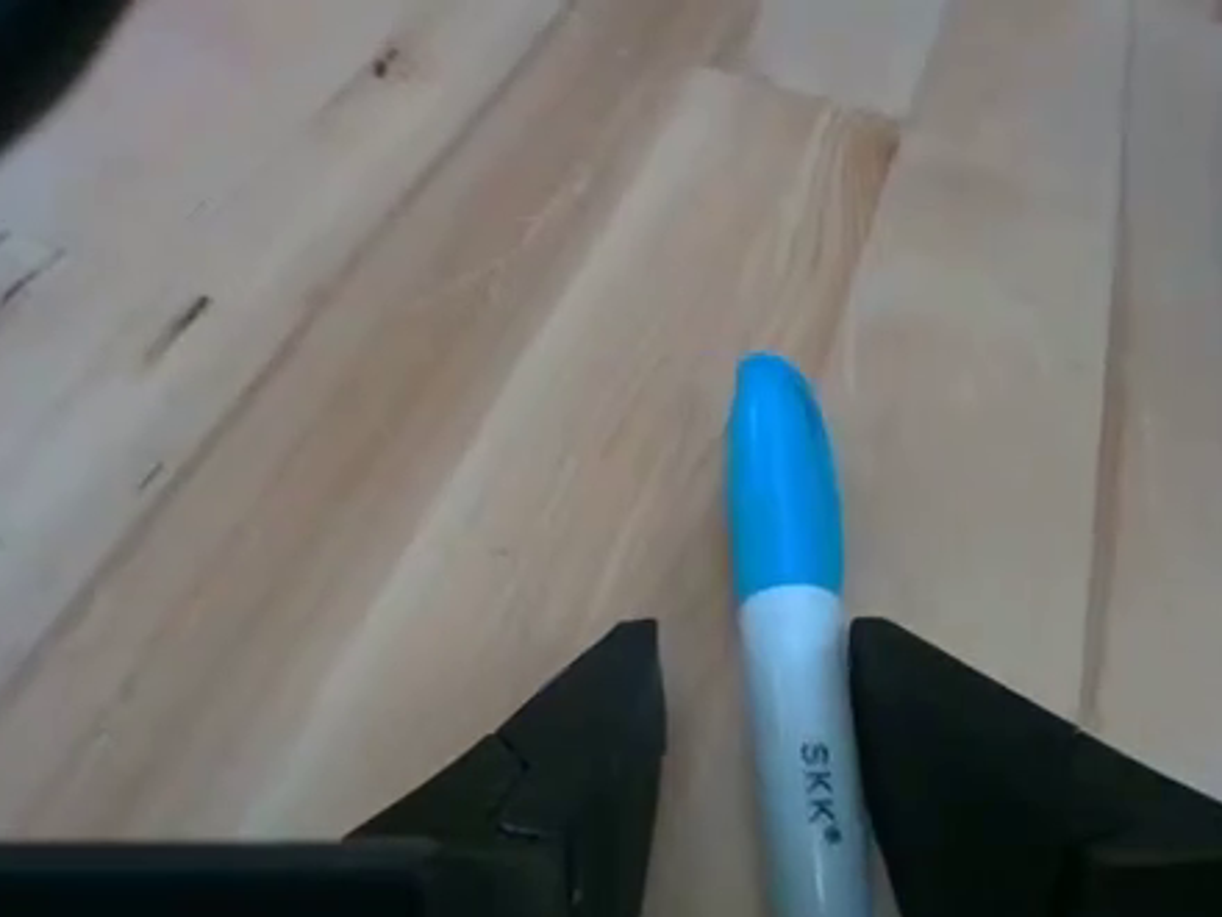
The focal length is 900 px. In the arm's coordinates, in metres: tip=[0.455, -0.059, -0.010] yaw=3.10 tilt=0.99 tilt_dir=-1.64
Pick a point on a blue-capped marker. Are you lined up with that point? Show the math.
Blue-capped marker: pixel (784, 596)
Spot straight below the gripper: (760, 665)
Error right in the image: about 0.002 m
Error up in the image: about 0.003 m
Image right, in the arm's axes = (cos(yaw), sin(yaw)) = (cos(3.10), sin(3.10)) = (-0.999, 0.042)
Image up, in the arm's axes = (-sin(yaw), cos(yaw)) = (-0.042, -0.999)
Move = error right * image right + error up * image up = 0.002 * (-0.999, 0.042) + 0.003 * (-0.042, -0.999) = (-0.002, -0.003) m
Goal = tip + move = (0.455, -0.059) + (-0.002, -0.003) = (0.453, -0.062) m
Distance to move = sqrt((-0.002)^2 + (-0.003)^2) = 0.004 m
Lined up (within 0.02 m)? 0.004 < 0.02, so yes
